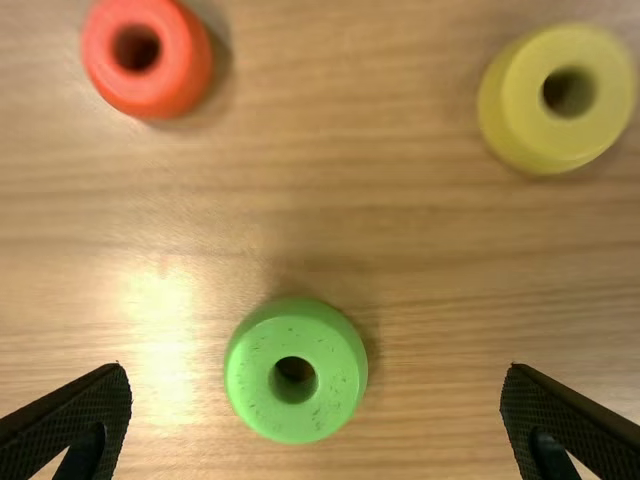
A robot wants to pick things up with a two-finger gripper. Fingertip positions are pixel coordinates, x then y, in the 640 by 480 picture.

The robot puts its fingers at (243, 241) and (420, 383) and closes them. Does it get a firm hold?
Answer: No

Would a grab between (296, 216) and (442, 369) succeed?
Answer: No

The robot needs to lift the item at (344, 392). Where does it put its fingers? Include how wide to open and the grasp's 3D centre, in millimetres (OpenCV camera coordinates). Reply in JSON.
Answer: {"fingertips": [[203, 339], [392, 379]], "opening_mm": 75, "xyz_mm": [-6, 46, 151]}

